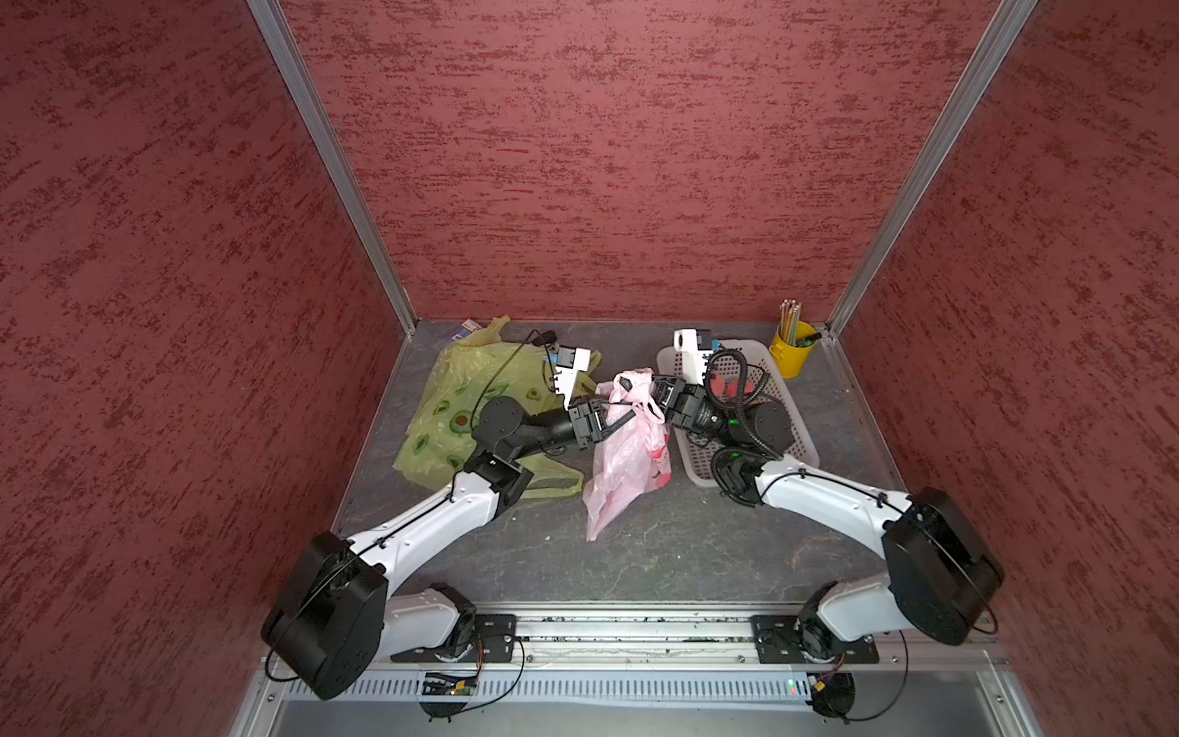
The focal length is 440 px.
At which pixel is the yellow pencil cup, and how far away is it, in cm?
(793, 361), 108.4 cm
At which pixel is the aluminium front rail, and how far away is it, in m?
(568, 639), 0.769 m
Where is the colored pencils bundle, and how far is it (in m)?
(790, 309), 1.022 m
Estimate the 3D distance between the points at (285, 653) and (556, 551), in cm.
48.4
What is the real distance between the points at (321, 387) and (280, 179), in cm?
38.0
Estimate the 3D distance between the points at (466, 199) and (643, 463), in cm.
70.5
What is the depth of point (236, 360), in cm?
67.8
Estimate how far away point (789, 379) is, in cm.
110.8
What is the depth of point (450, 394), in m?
1.004
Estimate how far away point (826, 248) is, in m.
1.091
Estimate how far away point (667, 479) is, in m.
0.731
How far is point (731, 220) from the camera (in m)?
1.013
